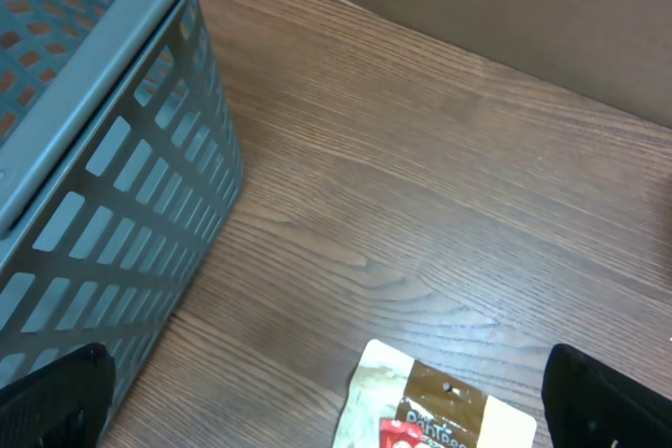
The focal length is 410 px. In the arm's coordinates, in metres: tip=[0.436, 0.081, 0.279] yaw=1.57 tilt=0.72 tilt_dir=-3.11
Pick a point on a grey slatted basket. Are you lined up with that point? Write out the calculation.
Grey slatted basket: at (61, 187)
Where the gripper would land if lowered straight down: (329, 344)
Error right in the picture ≈ -0.097 m
Error up in the picture ≈ 0.059 m
Picture right, in the arm's axes = (cos(yaw), sin(yaw)) = (cos(1.57), sin(1.57)) = (0.001, 1.000)
Picture up, in the arm's axes = (-sin(yaw), cos(yaw)) = (-1.000, 0.001)
Move = error right × picture right + error up × picture up = -0.097 × (0.001, 1.000) + 0.059 × (-1.000, 0.001) = (-0.059, -0.097) m
Goal = tip + move = (0.436, 0.081) + (-0.059, -0.097) = (0.377, -0.016) m
Length of the move = √((-0.059)² + (-0.097)²) = 0.114 m
Lined up (within 0.02 m)? 0.114 ≥ 0.02, so no
